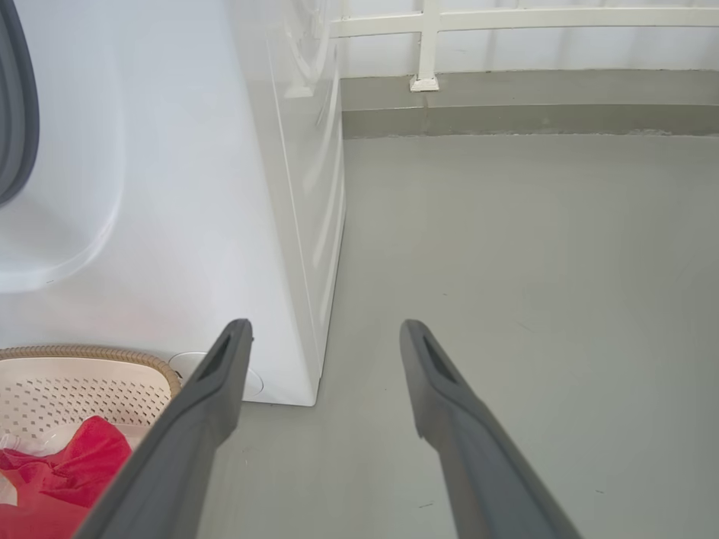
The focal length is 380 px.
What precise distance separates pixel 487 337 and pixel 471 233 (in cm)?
21.0

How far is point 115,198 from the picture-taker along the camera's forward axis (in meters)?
0.224

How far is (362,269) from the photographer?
23.51 inches

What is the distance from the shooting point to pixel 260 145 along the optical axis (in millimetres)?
197

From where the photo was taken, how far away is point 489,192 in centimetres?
73.2

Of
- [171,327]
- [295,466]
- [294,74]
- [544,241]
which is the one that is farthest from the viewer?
[544,241]

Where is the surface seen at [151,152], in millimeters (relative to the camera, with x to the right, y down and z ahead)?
(-117, -66, 196)

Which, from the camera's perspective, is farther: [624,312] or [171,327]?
[624,312]

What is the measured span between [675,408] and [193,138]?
54.0 centimetres

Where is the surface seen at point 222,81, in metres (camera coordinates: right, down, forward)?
(-0.064, -0.089, 0.169)

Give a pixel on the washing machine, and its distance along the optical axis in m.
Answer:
(169, 186), 0.212 m

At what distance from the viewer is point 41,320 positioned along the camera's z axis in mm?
327

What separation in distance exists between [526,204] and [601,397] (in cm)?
36.3

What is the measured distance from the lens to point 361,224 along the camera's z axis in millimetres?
677

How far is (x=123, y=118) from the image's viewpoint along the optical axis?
0.608 ft

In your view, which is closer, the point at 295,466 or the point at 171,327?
the point at 171,327

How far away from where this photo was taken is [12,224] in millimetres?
266

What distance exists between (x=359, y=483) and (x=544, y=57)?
3.600 ft
